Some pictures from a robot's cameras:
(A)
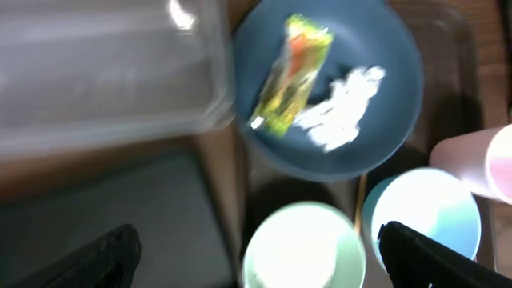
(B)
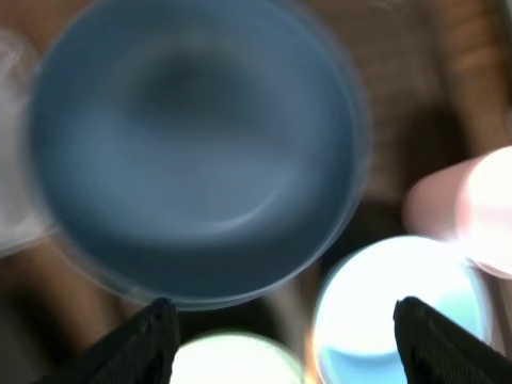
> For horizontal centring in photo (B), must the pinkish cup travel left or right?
left
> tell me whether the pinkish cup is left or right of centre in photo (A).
right
